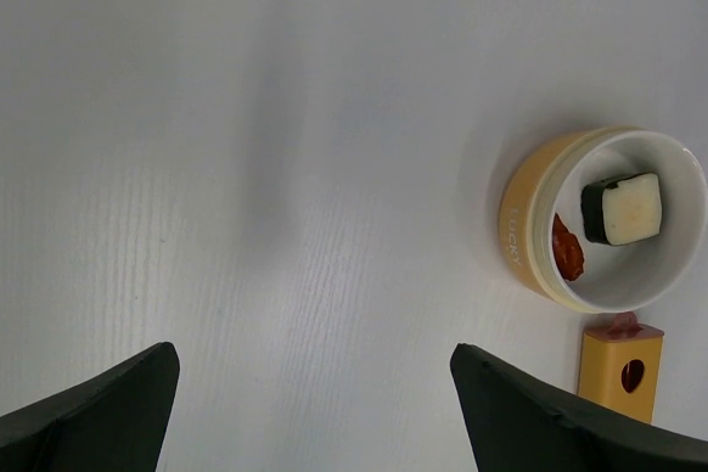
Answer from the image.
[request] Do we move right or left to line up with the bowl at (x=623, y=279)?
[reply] right
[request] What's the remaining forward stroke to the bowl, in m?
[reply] 0.134
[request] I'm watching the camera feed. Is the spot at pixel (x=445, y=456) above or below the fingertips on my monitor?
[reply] below
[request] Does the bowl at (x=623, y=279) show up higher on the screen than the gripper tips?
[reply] yes
